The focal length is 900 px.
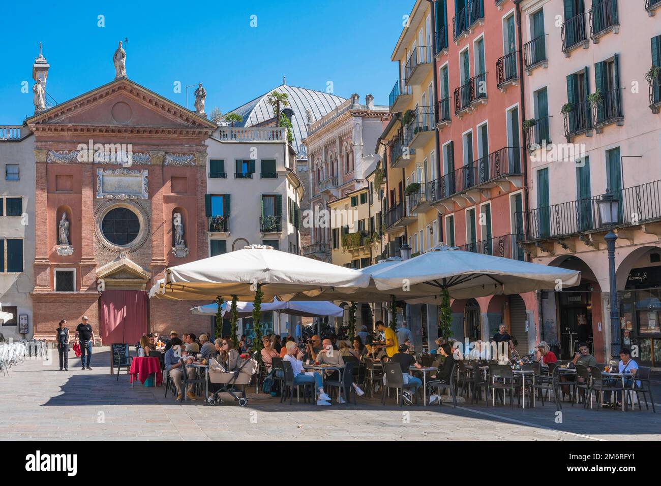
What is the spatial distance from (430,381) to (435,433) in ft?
15.6

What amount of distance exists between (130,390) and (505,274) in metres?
9.59

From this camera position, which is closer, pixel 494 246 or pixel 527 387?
pixel 527 387

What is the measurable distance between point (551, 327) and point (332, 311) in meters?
7.18

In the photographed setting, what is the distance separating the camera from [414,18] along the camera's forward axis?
41.4 m

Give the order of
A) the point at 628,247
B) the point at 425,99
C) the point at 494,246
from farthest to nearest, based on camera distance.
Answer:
1. the point at 425,99
2. the point at 494,246
3. the point at 628,247

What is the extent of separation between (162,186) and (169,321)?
789 cm

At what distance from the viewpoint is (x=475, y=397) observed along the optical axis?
58.4 ft

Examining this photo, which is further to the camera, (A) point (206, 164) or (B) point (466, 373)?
(A) point (206, 164)

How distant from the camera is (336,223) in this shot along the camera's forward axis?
73.2m

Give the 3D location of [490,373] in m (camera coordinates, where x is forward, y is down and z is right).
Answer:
(17.22, 2.49, 3.06)

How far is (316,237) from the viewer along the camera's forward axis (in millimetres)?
79188

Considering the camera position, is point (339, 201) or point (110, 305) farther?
point (339, 201)

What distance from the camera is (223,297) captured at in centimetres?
3412

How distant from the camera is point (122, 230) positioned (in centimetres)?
5209

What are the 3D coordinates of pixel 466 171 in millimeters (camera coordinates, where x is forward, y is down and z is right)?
(34281, -2725, 5151)

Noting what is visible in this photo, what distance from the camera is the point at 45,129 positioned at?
51.2 m

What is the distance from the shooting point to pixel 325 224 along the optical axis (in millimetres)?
77375

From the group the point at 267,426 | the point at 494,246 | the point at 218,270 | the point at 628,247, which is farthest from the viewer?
the point at 494,246

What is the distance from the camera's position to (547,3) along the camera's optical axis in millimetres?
28625

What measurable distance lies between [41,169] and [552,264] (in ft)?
107

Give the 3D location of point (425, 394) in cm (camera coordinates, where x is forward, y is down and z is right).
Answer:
(1706, 287, 179)

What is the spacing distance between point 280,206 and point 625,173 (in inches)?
1248
